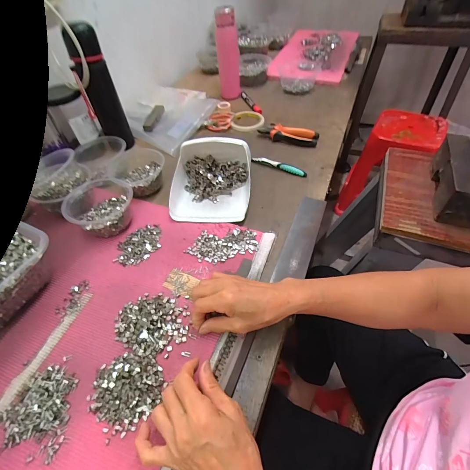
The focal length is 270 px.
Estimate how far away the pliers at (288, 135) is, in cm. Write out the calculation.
Edges: (257, 129), (318, 140)
True size parallel to the image plane ≈ 15.5 cm
Size in the image = √((318 - 257)² + (140 - 129)²) = 62 px
Distance = focal length · true size / size in the image = 270 · 15.5 / 62 = 67.5 cm
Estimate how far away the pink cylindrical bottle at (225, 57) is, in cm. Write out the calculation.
Edges: (223, 5), (233, 99)
True size parallel to the image plane ≈ 28.0 cm
Size in the image = √((233 - 223)² + (99 - 5)²) = 95 px
Distance = focal length · true size / size in the image = 270 · 28.0 / 95 = 79.6 cm
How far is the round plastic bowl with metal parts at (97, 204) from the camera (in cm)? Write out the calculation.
Edges: (61, 208), (131, 209)
True size parallel to the image plane ≈ 13.0 cm
Size in the image = √((131 - 61)² + (209 - 208)²) = 70 px
Distance = focal length · true size / size in the image = 270 · 13.0 / 70 = 50.1 cm
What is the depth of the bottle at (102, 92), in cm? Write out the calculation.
Edges: (79, 20), (127, 149)
True size parallel to the image plane ≈ 30.2 cm
Size in the image = √((127 - 79)² + (149 - 20)²) = 138 px
Distance = focal length · true size / size in the image = 270 · 30.2 / 138 = 59.1 cm
